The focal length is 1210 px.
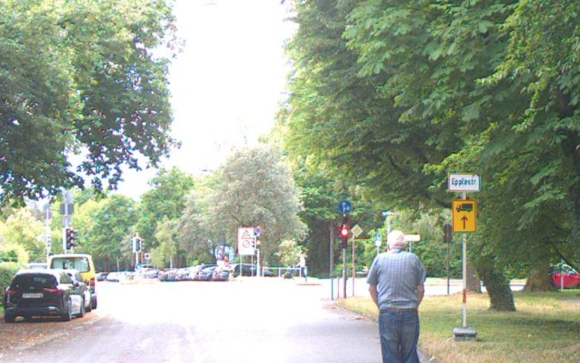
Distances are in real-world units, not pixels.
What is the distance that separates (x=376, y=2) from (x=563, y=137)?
358 cm

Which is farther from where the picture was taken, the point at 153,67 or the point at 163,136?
the point at 163,136

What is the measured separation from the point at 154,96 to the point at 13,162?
6766mm

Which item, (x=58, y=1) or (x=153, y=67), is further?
(x=153, y=67)

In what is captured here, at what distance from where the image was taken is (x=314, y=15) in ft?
103

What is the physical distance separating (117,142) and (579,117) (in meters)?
18.5

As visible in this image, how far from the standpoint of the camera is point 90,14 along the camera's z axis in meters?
23.4

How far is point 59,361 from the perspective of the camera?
19856 mm

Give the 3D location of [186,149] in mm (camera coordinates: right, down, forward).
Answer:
(-3174, -924, 37475)

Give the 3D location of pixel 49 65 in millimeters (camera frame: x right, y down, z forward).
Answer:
(-4360, -1980, 22250)

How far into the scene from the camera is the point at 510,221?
77.6 feet

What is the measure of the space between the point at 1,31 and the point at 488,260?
12311 millimetres

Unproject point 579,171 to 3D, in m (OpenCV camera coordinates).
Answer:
(4.32, -0.15, 17.93)

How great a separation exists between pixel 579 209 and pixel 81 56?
11031mm

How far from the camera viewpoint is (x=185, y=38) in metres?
35.8

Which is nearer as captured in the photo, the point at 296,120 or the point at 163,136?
the point at 163,136

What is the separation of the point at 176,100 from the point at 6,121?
9836mm

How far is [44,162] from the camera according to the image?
84.4 feet

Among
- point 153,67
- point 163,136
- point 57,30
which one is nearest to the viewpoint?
point 57,30

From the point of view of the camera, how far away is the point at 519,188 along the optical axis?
76.3 ft

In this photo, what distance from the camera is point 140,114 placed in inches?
1371

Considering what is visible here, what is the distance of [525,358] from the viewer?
55.6 feet

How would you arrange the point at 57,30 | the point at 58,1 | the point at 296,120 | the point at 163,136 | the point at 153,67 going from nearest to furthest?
the point at 58,1 < the point at 57,30 < the point at 153,67 < the point at 163,136 < the point at 296,120
